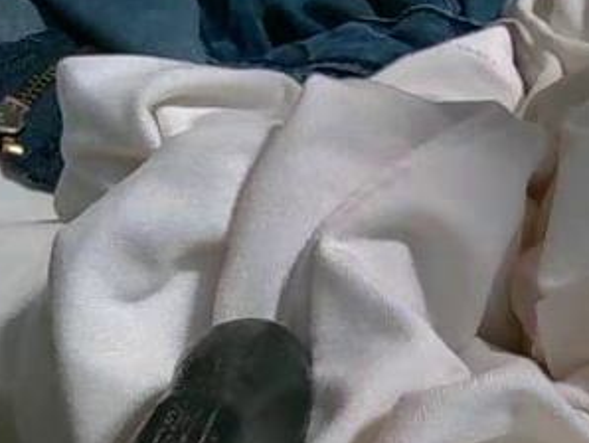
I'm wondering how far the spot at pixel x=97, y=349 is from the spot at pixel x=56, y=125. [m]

about 0.102 meters

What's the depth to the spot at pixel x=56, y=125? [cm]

about 19.5 centimeters

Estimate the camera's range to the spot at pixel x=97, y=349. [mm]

about 105 millimeters

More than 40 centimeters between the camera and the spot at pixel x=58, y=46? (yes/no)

no

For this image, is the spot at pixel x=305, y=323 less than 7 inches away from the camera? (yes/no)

yes

